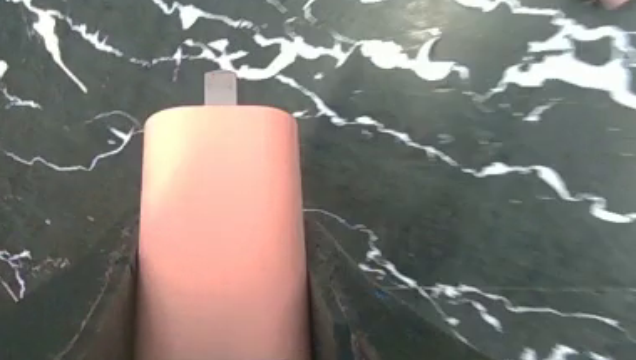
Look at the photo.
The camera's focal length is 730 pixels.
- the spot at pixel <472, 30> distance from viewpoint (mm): 242
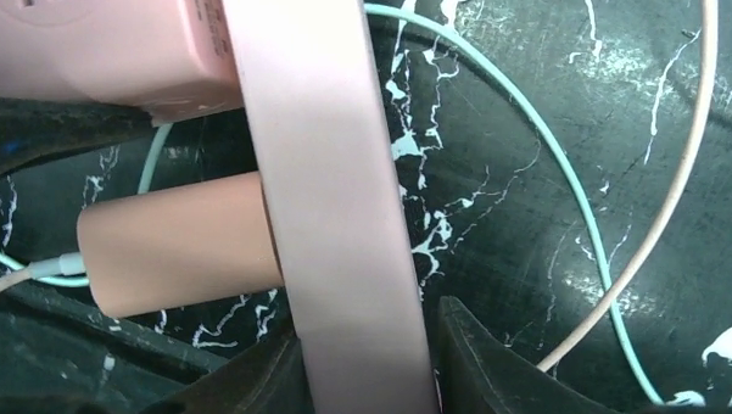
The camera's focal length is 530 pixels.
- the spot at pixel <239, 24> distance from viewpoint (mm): 106
